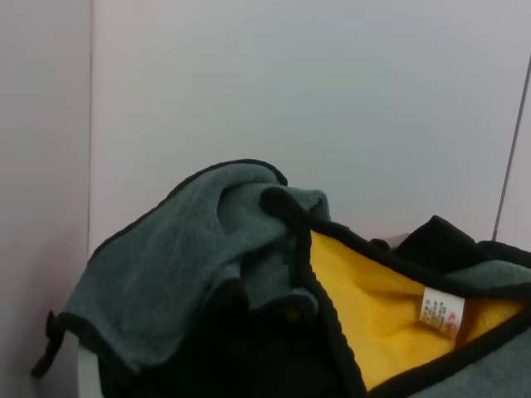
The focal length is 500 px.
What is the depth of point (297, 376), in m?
0.23
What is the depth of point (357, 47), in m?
0.49
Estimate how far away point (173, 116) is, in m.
0.49
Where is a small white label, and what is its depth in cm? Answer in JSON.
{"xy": [441, 311], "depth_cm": 27.3}
